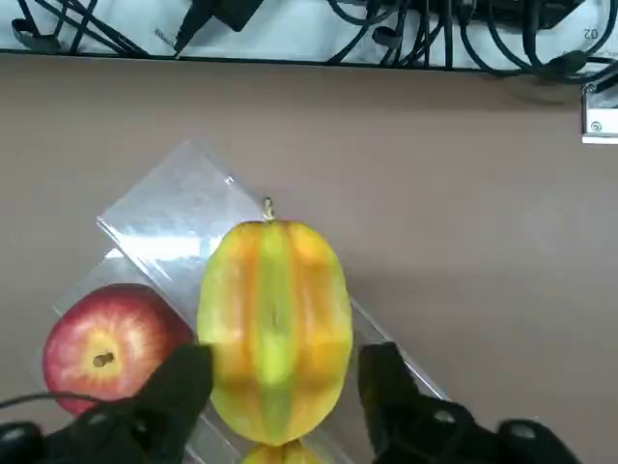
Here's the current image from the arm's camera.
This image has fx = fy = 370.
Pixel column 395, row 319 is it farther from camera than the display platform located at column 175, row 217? Yes.
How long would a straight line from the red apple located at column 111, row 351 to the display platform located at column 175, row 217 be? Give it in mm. Somewhere around 80 mm.
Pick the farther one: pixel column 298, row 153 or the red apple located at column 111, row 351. Pixel column 298, row 153 lies farther out.
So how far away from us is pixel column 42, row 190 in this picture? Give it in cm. Maybe 35.2 cm.
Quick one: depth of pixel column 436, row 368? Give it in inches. 14.3 in from the camera.
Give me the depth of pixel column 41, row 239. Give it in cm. It's 35.0 cm away.
